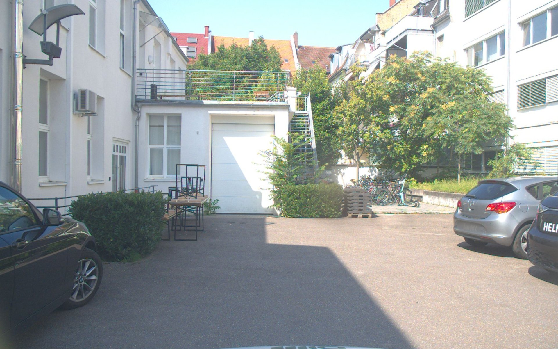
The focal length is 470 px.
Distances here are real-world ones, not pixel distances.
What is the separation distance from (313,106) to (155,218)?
2191 cm

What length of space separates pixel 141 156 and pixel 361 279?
12773 millimetres

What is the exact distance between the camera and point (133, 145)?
1738 centimetres

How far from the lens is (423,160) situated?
947 inches

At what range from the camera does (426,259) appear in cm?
828

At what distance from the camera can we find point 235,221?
1404 centimetres

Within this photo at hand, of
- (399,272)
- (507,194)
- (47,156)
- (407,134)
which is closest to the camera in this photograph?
(399,272)

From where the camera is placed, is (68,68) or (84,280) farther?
(68,68)

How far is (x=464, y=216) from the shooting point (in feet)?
31.3

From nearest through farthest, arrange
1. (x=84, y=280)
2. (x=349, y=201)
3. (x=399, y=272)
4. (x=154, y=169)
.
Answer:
(x=84, y=280)
(x=399, y=272)
(x=349, y=201)
(x=154, y=169)

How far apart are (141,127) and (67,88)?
19.6 ft

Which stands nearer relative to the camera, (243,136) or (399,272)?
(399,272)

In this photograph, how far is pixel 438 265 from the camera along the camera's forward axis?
7856 millimetres

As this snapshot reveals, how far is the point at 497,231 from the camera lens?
864cm

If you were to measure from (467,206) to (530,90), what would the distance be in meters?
16.7

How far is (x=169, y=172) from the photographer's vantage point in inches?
717

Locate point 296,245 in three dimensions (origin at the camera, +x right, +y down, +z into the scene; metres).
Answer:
(0.25, 1.44, 9.63)

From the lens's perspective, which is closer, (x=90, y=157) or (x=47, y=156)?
(x=47, y=156)

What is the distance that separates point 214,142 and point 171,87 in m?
8.98

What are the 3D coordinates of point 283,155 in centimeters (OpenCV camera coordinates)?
(1, -59, 1761)

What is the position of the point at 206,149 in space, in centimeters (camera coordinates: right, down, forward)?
(-288, -77, 1754)

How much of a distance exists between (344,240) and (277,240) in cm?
157

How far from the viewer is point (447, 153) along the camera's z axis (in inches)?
983
